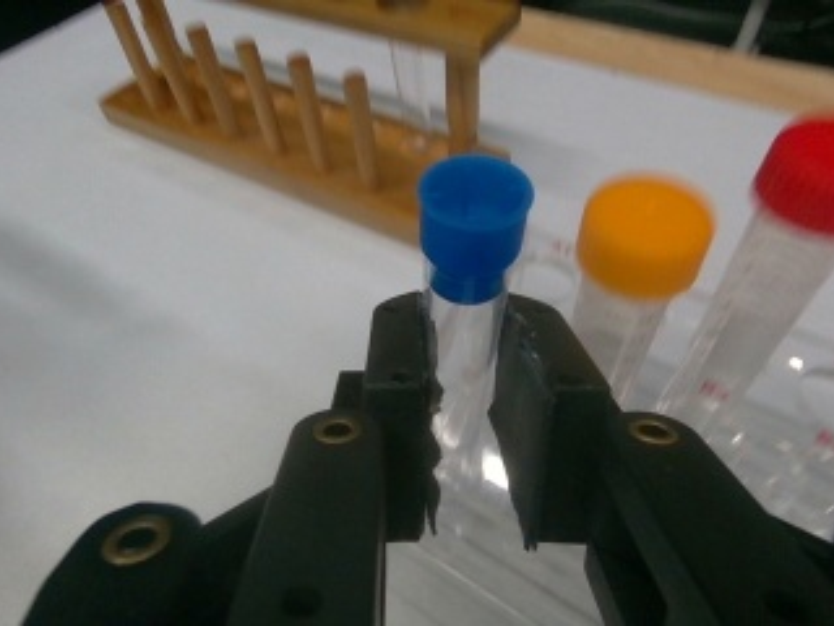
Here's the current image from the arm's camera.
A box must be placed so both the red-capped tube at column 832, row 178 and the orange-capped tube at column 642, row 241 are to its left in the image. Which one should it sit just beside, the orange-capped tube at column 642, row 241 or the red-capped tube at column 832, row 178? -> the red-capped tube
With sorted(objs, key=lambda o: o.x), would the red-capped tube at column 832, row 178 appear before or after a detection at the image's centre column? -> after
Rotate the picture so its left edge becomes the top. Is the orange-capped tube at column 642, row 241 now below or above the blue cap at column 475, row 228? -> below
